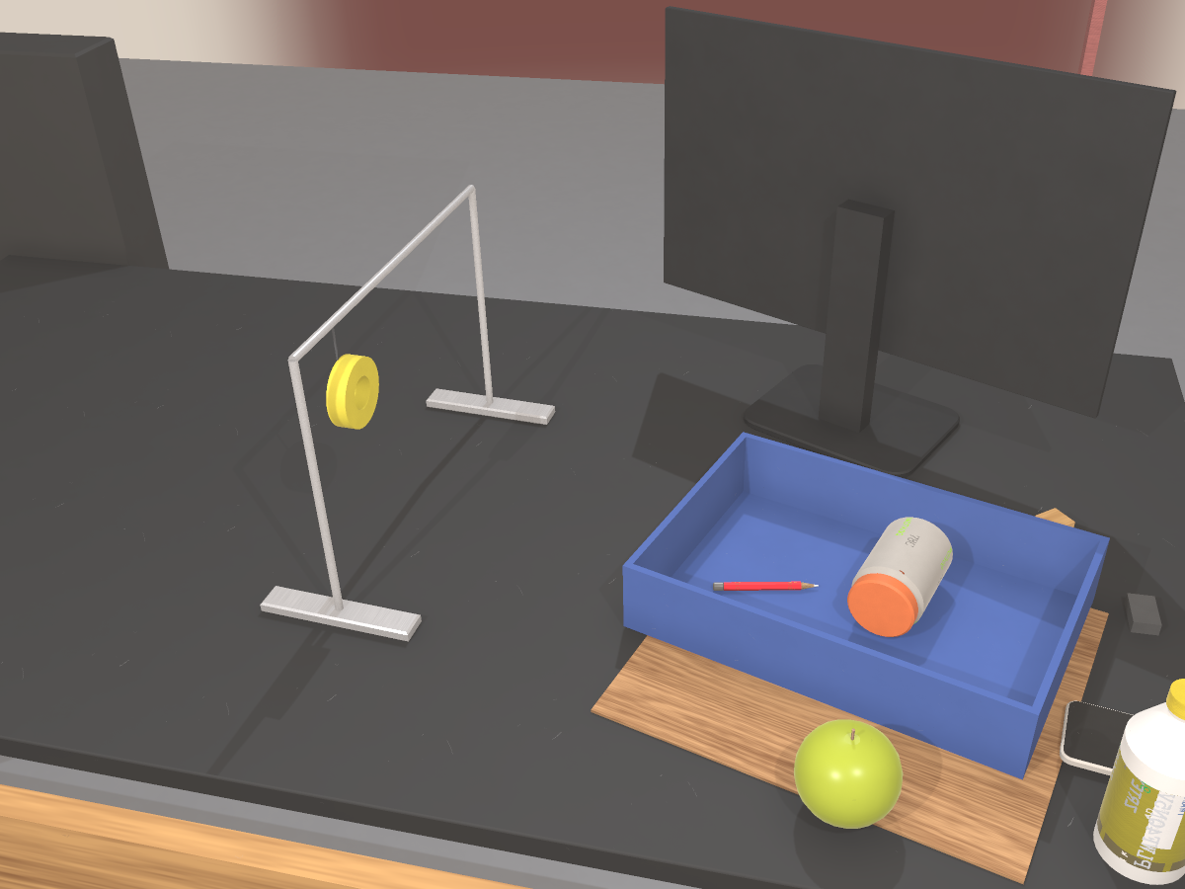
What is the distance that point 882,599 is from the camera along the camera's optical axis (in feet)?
3.659

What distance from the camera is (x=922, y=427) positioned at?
1434 mm

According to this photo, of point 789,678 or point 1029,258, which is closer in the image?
point 789,678

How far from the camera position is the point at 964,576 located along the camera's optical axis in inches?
47.78

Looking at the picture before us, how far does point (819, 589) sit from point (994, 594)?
17.0 cm

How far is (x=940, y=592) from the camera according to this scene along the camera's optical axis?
3.920 ft

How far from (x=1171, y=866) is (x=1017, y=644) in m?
0.261

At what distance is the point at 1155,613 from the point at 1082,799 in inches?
9.74

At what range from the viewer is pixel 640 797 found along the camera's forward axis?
3.283 feet

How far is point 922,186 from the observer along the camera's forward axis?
1262 millimetres

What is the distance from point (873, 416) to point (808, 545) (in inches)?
10.45

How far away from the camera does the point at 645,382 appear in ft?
5.105

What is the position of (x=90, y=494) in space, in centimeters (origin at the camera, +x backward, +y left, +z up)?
(-138.3, 57.2, -5.7)

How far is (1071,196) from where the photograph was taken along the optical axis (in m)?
1.169

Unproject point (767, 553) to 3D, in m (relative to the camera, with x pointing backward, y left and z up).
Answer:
(-1.252, -0.181, -0.113)

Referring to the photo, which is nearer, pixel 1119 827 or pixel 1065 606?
pixel 1119 827

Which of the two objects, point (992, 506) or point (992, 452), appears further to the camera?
point (992, 452)

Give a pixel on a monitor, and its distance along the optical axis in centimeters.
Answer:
(904, 218), 129.3 centimeters
